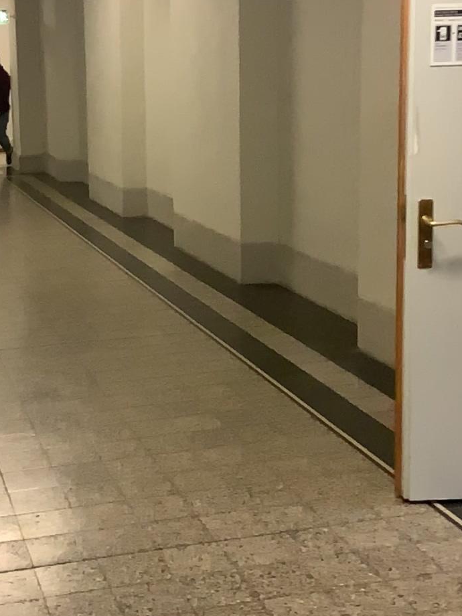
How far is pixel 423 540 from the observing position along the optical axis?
3.59 meters

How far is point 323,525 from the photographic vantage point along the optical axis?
3.70 m

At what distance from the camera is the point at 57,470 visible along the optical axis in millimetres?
4144

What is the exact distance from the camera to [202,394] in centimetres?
506

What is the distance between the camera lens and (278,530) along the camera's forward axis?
3.66 metres

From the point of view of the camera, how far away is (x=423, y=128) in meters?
3.63

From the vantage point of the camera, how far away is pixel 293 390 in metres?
5.08

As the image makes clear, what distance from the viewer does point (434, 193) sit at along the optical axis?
145 inches

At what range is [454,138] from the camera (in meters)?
3.64
